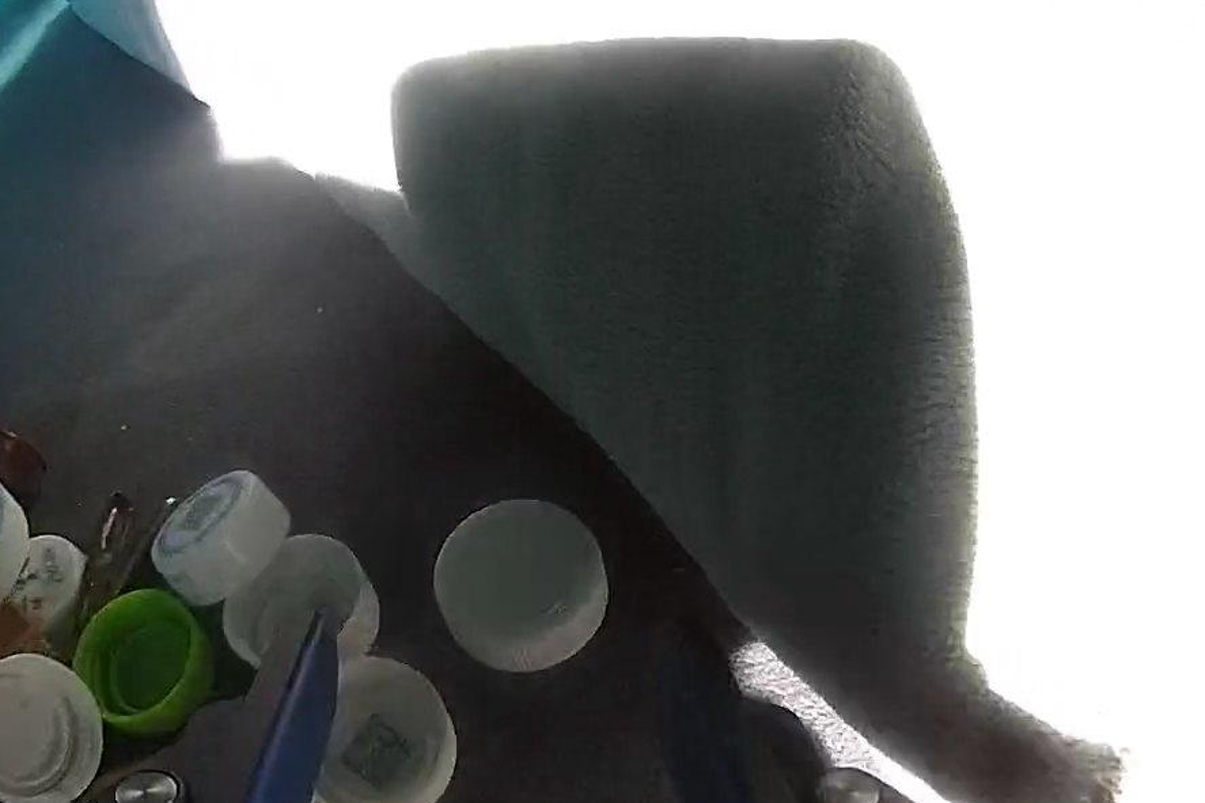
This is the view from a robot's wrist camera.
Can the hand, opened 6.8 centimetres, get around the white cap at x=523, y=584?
yes
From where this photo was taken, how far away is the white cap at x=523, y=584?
The depth is 15.4 centimetres.
